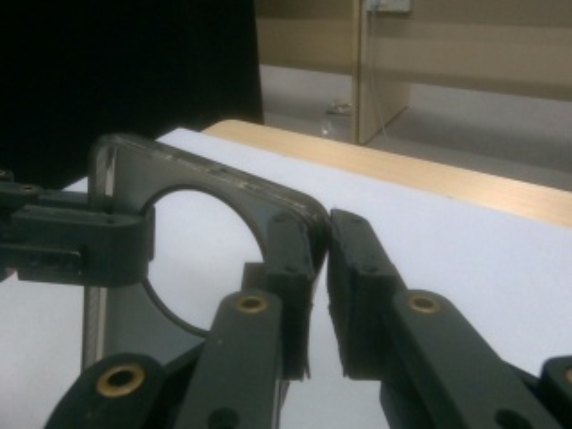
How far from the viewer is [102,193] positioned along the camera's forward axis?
0.121m

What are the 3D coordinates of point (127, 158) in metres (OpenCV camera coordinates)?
(-0.046, -0.016, 0.112)

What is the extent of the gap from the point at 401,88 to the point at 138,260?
2.127m

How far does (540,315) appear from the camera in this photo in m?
0.263

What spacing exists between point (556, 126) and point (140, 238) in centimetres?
226.0

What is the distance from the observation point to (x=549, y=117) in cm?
195.5

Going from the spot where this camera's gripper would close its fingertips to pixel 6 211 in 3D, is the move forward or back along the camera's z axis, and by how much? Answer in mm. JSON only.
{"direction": "forward", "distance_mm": 28}

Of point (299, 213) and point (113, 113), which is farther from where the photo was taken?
point (113, 113)

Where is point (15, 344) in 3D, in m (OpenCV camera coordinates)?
(-0.200, 0.096, 0.281)

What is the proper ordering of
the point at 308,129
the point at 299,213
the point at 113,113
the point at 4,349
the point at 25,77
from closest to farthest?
the point at 299,213 → the point at 4,349 → the point at 25,77 → the point at 113,113 → the point at 308,129

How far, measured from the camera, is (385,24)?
5.007 feet

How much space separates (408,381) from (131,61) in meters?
1.334

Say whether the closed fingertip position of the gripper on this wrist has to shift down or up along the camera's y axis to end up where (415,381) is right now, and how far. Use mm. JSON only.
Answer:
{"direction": "down", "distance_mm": 17}

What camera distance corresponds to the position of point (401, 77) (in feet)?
5.318

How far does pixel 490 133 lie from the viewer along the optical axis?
187.8cm

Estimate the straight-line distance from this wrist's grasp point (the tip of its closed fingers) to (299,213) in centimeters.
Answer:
0.8

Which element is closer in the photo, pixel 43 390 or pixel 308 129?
pixel 43 390

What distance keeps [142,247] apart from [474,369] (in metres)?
0.107

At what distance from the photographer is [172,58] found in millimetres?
1327

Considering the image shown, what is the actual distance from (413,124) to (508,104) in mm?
568

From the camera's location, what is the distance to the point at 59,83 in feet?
3.306

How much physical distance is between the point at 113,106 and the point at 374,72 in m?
1.070

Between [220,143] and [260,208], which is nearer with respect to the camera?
[260,208]

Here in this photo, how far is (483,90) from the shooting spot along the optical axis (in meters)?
1.474

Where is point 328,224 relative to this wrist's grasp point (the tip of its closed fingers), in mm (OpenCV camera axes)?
(5, -4, 0)

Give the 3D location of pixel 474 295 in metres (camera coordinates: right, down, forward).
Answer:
(0.136, 0.059, 0.281)

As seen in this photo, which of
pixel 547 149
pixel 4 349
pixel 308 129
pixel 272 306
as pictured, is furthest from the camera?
pixel 308 129
